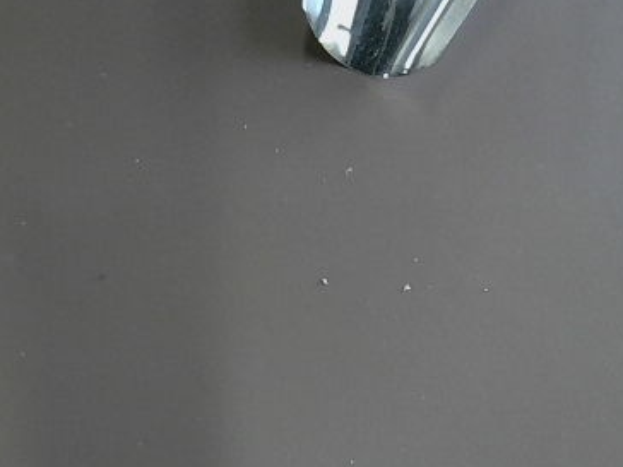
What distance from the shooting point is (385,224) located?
37.9 centimetres

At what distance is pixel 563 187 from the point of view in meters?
0.377

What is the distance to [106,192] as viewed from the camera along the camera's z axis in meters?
0.382

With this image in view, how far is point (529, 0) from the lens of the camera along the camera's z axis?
1.242 feet

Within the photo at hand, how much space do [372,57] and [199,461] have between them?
0.208 m

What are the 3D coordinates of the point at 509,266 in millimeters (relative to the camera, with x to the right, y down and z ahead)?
(95, 16, 377)

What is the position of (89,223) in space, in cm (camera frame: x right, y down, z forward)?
(-10.5, -0.5, 38.2)

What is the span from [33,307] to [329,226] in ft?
0.478

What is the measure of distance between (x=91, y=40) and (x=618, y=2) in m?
0.254

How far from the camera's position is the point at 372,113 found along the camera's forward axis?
0.380 meters

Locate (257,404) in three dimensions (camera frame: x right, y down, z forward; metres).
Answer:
(-0.026, 0.082, 0.378)

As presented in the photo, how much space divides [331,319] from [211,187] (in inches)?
3.35

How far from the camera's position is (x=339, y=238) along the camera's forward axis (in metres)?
0.379

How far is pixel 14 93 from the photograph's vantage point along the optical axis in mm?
384

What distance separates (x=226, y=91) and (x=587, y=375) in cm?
22.1

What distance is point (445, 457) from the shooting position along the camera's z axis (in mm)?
376

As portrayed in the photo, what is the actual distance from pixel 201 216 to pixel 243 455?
0.116 m

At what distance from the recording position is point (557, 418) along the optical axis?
0.375 metres
